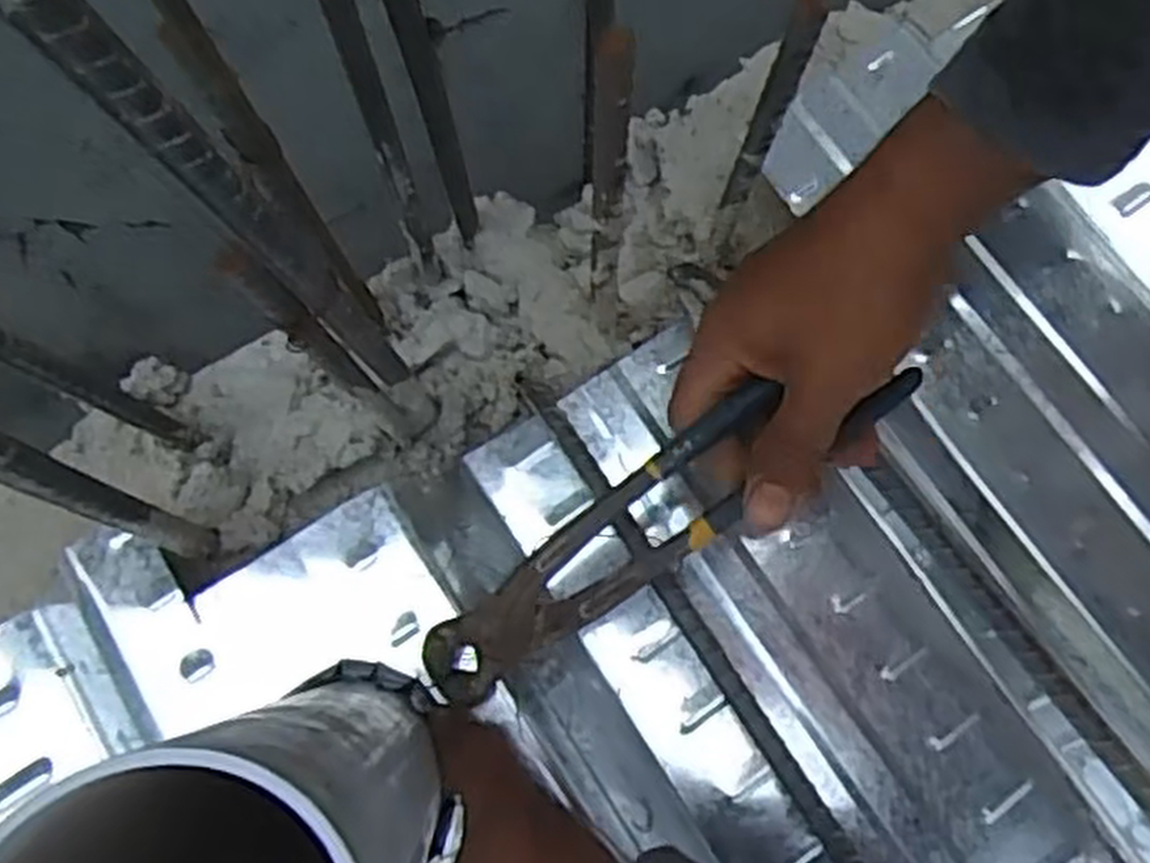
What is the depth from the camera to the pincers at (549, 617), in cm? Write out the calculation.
Edge pixels: (448, 703), (916, 366)
Real span across the view ≈ 22.9 cm
Apparent span = √((916 - 448)² + (703 - 366)²) = 577 px
Focal length ≈ 1010 px
Distance from the camera = focal length × real span / apparent span = 1010 × 22.9 / 577 = 40.1 cm
